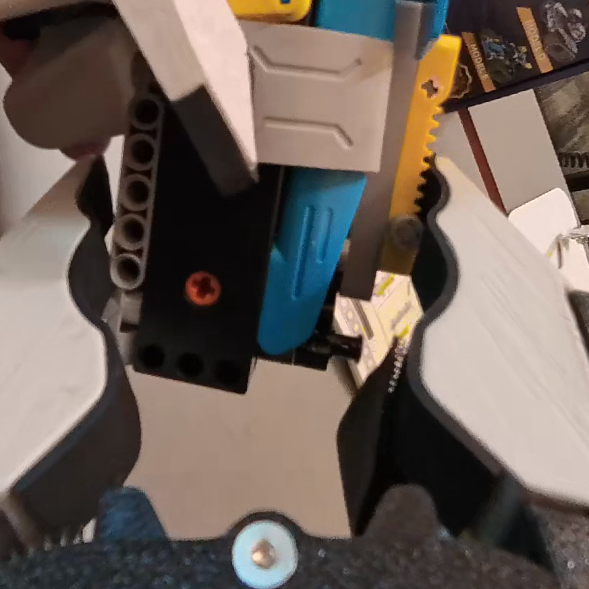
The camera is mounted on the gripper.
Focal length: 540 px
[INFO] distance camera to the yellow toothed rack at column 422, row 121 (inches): 5
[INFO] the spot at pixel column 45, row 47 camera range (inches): 5
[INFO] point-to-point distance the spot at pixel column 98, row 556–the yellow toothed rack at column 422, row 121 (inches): 4
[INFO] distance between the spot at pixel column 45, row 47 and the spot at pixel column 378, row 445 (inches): 5
